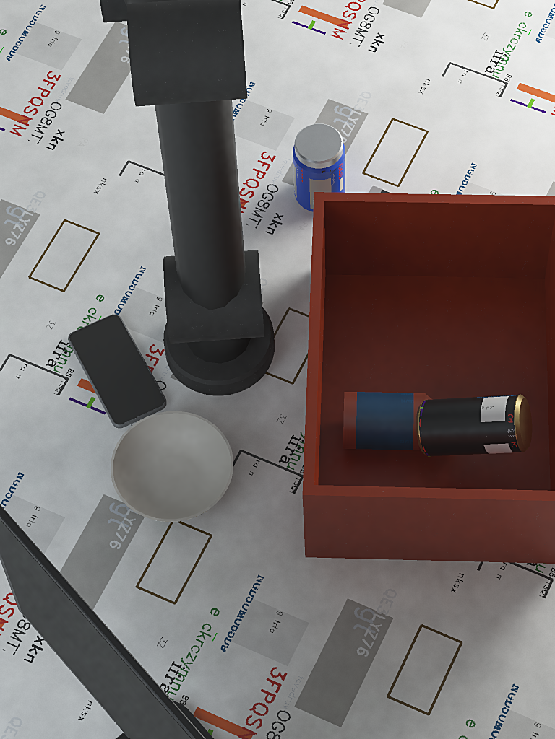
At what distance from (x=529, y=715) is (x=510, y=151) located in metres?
0.768

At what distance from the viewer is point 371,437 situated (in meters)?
2.401

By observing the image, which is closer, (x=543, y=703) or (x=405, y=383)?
(x=543, y=703)

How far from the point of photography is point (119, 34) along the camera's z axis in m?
2.769

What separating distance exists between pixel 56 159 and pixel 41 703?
0.748 metres

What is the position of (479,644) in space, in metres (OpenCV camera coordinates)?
(0.231, 0.314, 2.327)

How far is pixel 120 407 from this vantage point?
8.139 ft

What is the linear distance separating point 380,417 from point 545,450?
0.210 meters

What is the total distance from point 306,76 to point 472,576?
751 mm

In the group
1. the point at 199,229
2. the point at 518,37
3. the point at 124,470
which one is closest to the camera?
the point at 199,229

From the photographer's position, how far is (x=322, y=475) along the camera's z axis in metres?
2.434

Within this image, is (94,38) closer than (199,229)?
No

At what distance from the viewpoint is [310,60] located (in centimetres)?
273.8

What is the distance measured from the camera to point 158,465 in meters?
2.445

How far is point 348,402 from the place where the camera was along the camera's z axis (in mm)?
2404

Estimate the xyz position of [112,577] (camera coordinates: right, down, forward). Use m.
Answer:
(-0.193, 0.244, 2.381)

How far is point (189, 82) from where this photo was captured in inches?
78.79

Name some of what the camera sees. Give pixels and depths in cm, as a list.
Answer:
- can (474, 425): 231.4 cm
- bowl (172, 466): 244.4 cm
